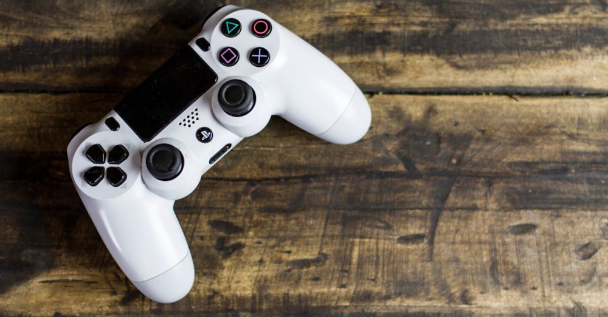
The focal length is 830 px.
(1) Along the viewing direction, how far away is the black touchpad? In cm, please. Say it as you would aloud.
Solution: Forty-seven centimetres.
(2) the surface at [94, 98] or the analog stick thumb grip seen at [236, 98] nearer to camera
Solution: The analog stick thumb grip seen at [236, 98].
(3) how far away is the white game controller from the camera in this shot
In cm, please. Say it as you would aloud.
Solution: Forty-seven centimetres.
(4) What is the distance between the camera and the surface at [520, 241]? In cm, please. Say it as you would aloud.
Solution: Fifty-three centimetres.
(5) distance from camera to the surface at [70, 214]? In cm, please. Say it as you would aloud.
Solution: Fifty-two centimetres.
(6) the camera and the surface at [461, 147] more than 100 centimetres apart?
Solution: Nope.
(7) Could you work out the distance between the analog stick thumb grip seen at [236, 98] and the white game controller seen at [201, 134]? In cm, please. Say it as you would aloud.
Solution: Three centimetres.
